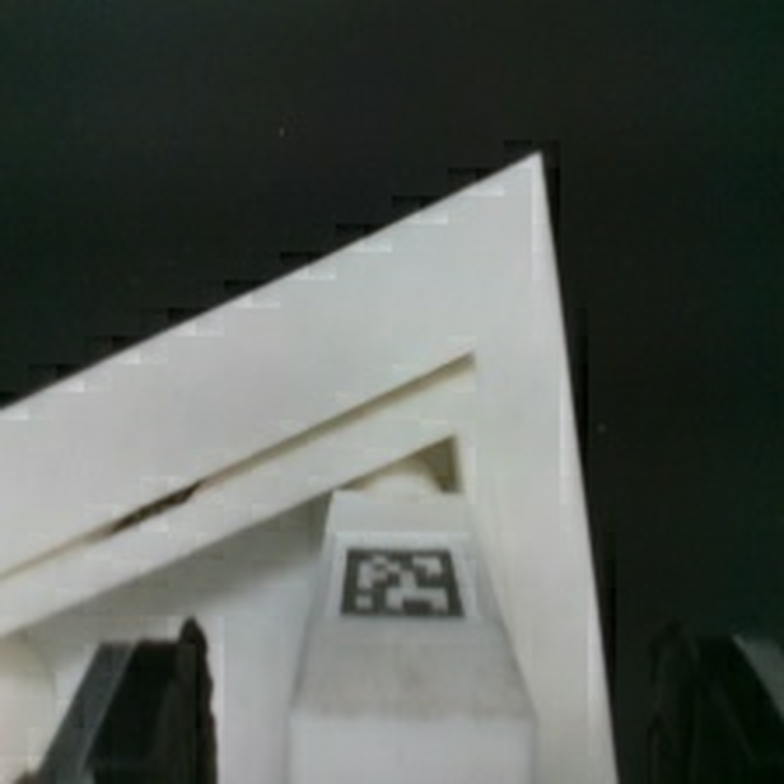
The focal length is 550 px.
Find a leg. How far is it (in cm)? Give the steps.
Position in the image: (407, 631)
Edges: (306, 637), (505, 637)
Span in the image = 505 - 306 = 199 px
Physical span ≈ 2.9 cm
Depth = focal length × physical span / span in the image = 550 × 2.9 / 199 = 8.0 cm
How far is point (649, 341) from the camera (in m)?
0.154
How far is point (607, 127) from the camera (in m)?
0.149
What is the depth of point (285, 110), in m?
0.147
